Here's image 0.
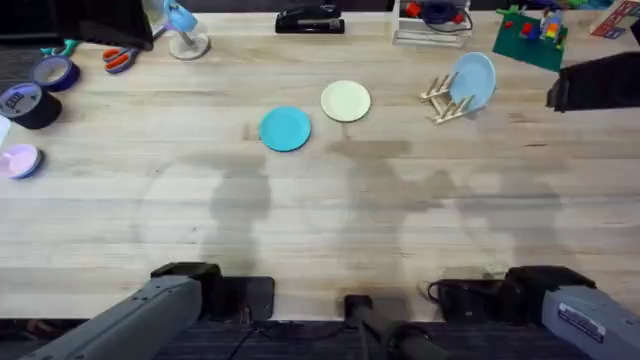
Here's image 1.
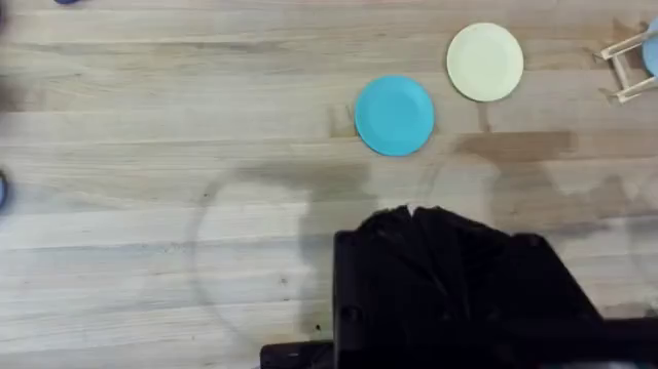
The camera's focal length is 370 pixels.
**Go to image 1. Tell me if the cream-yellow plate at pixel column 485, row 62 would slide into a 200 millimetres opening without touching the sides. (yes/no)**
yes

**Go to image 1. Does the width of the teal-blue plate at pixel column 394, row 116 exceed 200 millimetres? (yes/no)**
no

